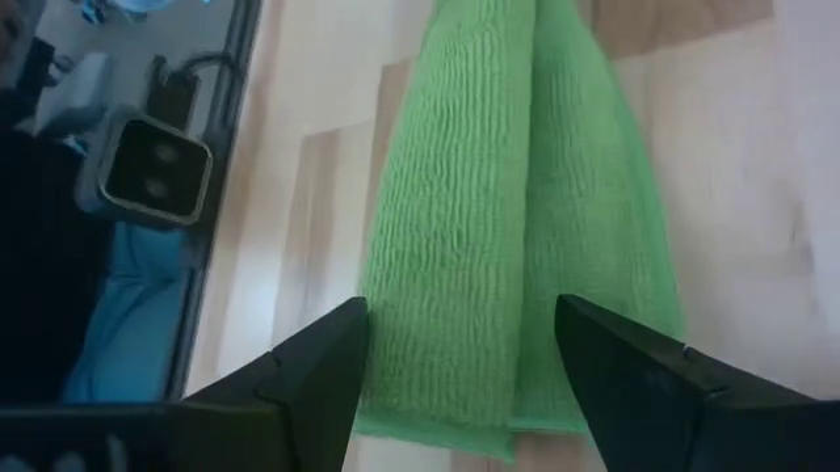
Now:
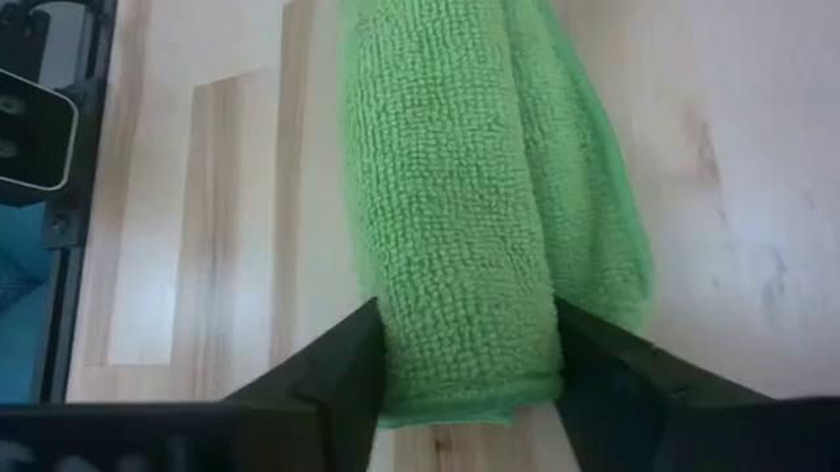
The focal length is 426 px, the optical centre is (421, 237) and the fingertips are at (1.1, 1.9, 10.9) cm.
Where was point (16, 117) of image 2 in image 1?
[169, 164]
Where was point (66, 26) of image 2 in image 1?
[210, 84]
